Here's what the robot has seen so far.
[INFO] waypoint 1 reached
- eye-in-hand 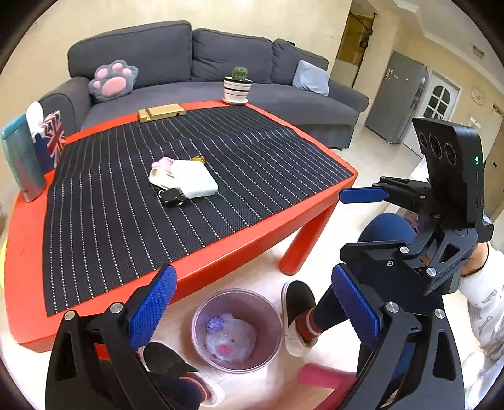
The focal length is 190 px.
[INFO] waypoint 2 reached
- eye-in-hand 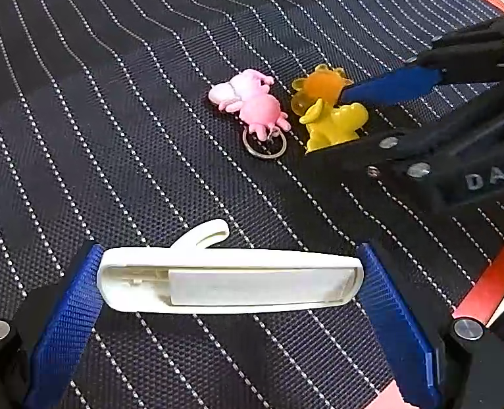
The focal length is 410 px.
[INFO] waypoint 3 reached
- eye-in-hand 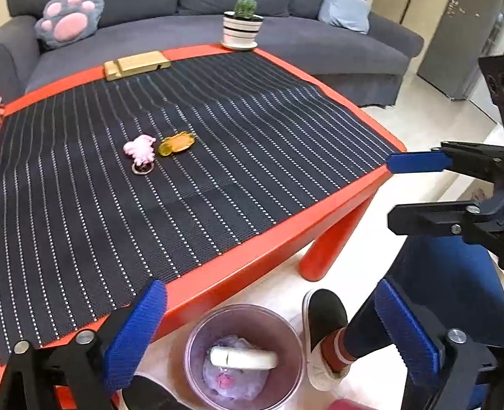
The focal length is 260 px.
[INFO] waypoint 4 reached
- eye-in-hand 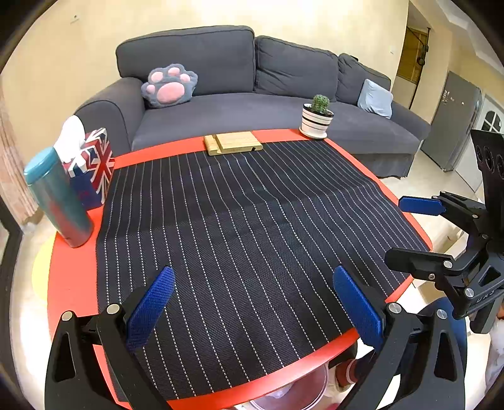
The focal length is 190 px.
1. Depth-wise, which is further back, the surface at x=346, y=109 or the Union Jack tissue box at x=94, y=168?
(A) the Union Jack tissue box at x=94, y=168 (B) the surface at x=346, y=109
(B) the surface at x=346, y=109
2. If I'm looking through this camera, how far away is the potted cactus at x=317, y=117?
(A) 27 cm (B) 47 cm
(B) 47 cm
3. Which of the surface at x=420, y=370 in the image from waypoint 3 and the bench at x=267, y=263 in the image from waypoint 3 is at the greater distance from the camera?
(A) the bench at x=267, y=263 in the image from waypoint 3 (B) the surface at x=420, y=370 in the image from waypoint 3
(A) the bench at x=267, y=263 in the image from waypoint 3
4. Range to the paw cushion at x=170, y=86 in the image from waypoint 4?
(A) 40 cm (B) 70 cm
(B) 70 cm
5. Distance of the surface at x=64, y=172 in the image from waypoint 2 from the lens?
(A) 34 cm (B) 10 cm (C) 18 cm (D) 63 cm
(C) 18 cm
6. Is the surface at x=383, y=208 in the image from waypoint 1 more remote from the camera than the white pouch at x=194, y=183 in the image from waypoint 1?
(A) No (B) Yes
(B) Yes
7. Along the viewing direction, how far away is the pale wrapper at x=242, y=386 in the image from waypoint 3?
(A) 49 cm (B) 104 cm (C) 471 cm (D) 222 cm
(A) 49 cm
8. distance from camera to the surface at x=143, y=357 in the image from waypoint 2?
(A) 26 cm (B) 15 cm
(B) 15 cm
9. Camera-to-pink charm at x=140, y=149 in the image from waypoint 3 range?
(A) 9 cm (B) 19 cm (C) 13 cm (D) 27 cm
(D) 27 cm
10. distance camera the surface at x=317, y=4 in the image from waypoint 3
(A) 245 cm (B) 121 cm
(B) 121 cm
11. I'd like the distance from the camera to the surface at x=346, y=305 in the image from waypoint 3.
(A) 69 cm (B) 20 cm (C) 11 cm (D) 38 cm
(A) 69 cm
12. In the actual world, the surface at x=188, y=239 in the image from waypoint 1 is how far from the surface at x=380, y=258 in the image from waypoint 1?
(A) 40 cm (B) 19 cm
(B) 19 cm
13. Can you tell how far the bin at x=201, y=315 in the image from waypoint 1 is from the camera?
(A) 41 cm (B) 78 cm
(A) 41 cm
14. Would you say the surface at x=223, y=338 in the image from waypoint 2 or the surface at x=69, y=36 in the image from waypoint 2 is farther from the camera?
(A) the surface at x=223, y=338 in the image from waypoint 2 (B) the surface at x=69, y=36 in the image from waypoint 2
(B) the surface at x=69, y=36 in the image from waypoint 2
